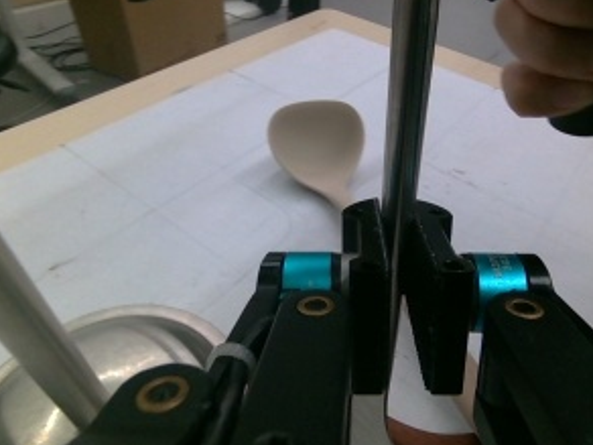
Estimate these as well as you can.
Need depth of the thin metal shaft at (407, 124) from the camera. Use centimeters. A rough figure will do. 8 cm
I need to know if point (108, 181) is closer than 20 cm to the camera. no
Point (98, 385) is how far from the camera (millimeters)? 215 mm
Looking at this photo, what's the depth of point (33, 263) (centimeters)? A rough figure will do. 32 cm
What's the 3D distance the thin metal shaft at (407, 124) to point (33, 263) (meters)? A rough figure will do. 0.32 m
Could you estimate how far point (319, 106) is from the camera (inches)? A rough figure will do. 14 in
